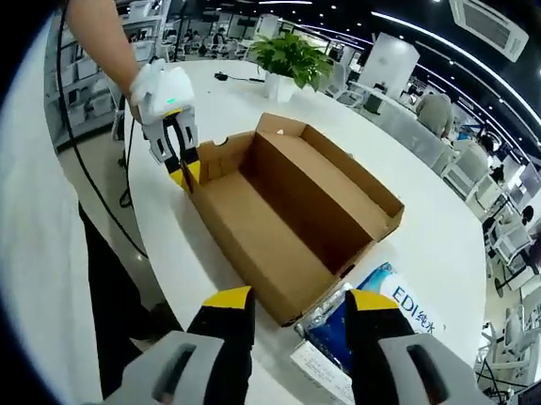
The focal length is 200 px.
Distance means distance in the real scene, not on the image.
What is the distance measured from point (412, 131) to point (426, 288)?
1.13m

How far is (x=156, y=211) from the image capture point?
0.31m

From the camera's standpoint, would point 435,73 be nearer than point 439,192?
No

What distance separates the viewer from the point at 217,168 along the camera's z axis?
369 mm

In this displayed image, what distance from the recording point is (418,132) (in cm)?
96.7

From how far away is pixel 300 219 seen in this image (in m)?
0.35

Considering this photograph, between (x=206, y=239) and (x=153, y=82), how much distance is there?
0.24m

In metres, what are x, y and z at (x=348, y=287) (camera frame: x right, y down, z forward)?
(0.124, 0.139, 0.284)

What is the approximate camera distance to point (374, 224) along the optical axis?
0.956 feet

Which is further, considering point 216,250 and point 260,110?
point 260,110

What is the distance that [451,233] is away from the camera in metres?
0.46

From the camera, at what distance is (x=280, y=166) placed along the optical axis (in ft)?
1.13

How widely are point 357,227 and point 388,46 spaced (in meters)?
5.87

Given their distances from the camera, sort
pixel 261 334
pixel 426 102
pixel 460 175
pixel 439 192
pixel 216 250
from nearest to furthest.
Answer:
pixel 261 334 → pixel 216 250 → pixel 439 192 → pixel 460 175 → pixel 426 102

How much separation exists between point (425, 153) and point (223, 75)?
4.337 feet

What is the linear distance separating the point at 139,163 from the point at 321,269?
434mm

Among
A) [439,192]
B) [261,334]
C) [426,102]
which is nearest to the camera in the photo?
[261,334]

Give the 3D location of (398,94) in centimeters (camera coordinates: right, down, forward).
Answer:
(346.9, -307.2, 407.6)

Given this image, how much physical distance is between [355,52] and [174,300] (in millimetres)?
6806

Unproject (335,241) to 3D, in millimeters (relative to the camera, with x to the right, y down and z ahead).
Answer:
(103, 62, 300)

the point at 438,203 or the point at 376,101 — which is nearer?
the point at 438,203

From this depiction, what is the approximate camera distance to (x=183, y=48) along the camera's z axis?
3864mm

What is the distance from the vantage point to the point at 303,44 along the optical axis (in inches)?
24.15
